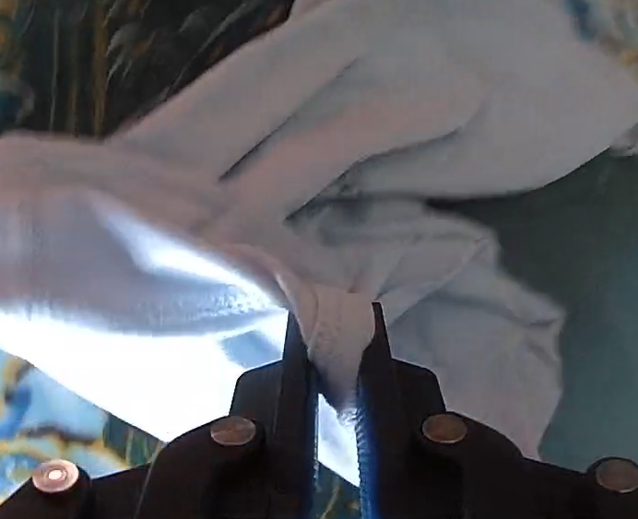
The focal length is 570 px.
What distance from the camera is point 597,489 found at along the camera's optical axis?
6.6 cm

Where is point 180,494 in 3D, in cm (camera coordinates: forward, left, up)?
(6.8, 1.8, -3.1)

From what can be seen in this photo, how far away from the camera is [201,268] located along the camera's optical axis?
0.14 metres

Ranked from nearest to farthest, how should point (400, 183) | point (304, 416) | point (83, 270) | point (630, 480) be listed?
1. point (630, 480)
2. point (304, 416)
3. point (83, 270)
4. point (400, 183)

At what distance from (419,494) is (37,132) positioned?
19.8cm

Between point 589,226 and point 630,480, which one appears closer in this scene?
point 630,480

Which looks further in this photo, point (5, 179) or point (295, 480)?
point (5, 179)

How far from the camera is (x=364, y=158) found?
0.781 feet

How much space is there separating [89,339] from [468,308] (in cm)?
17.3

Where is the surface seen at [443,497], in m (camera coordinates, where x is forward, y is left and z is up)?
(0.073, -0.017, -0.034)

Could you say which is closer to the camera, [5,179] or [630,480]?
[630,480]

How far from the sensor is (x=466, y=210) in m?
0.27

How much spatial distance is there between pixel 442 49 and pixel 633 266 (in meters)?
0.18

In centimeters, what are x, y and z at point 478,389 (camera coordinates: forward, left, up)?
(25.0, -7.2, -6.1)

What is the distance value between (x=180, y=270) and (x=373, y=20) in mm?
166

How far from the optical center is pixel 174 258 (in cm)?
14.3

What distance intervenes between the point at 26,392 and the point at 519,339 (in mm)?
221

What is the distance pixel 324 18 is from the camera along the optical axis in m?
0.24

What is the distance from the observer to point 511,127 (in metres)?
0.28

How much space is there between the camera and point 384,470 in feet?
0.26

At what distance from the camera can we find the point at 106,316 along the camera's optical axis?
0.469ft

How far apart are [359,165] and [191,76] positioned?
82mm

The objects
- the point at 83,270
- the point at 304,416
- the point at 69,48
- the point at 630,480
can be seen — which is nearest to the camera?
the point at 630,480
